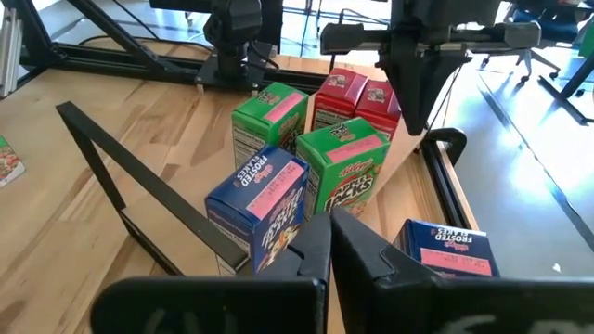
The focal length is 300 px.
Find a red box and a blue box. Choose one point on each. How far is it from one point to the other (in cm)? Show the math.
Red box: pixel (378, 107), depth ~ 29.7 cm
Blue box: pixel (450, 249), depth ~ 24.1 cm
Difference across the image ~ 13.3 cm
Depth difference = 29.7 - 24.1 = 5.6 cm
Distance = sqrt(difference across the image**2 + depth difference**2) = sqrt(13.3**2 + 5.6**2) = 14.4 cm
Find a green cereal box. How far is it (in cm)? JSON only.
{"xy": [269, 117], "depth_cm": 26.7}
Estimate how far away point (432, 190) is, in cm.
46.2
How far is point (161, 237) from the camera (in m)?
0.308
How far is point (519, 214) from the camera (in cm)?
163.4
